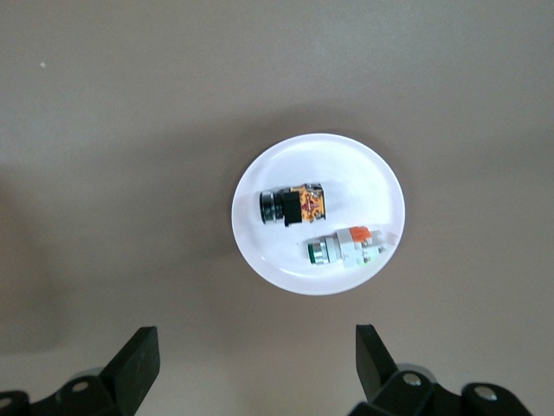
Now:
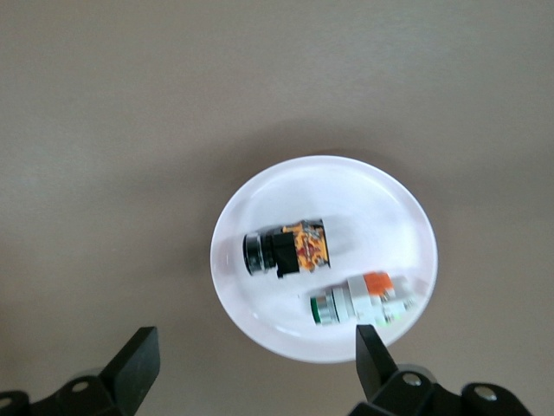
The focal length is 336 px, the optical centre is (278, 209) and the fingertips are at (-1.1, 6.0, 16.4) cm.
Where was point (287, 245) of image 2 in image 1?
[294, 201]
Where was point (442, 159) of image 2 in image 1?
[415, 142]
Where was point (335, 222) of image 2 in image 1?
[330, 186]
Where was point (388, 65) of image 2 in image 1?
[379, 67]
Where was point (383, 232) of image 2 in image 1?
[366, 196]
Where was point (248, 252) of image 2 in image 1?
[263, 205]
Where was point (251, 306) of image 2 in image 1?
[260, 250]
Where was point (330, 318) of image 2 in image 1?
[322, 259]
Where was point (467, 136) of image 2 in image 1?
[435, 126]
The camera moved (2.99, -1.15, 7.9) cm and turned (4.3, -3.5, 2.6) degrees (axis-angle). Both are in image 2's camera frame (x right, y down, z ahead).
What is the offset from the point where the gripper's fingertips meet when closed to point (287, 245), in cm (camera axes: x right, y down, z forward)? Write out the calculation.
In image 1: (294, 201)
Lens distortion: small
With the camera's turn undone = (294, 201) rotated by (-4.3, 3.5, -2.6) degrees = (315, 225)
Shift in x = 315 − 287 = 28 px
Pixels from centre = 315 − 278 = 37 px
Depth = (focal length × move right − pixels from centre × move ahead) ÷ shift = (336 × 2.99 − 37 × 7.9) ÷ 28 = (1004.64 − 292.3) ÷ 28 = 712.34 ÷ 28 = 25.4 cm
Right of the camera = (x − centre x) × depth ÷ focal length = (287 − 278) × 25.4 ÷ 336 = 0.7 cm
Down from the camera = (y − centre y) × depth ÷ focal length = (245 − 209) × 25.4 ÷ 336 = 2.7 cm
Offset = (right, down, depth) − fingertips = (0.7, 2.7, 25.4) − (-1.1, 6.0, 16.4) = (1.8, -3.3, 9.0) cm
Would the fingertips close on that exact spot? no
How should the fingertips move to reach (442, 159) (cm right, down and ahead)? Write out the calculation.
In image 1: (415, 142)
Lens distortion: small
With the camera's turn undone = (415, 142) rotated by (-4.3, 3.5, -2.6) degrees = (435, 160)
Shift in x = 435 − 442 = -7 px, too small to triangulate
Depth ≈ 26.1 cm
Right of the camera = (x − centre x) × depth ÷ focal length = (442 − 278) × 26.1 ÷ 336 = 12.7 cm
Down from the camera = (y − centre y) × depth ÷ focal length = (159 − 209) × 26.1 ÷ 336 = -3.9 cm
Offset = (right, down, depth) − fingertips = (12.7, -3.9, 26.1) − (-1.1, 6.0, 16.4) = (13.8, -9.9, 9.7) cm
Would the fingertips close on that exact spot? no
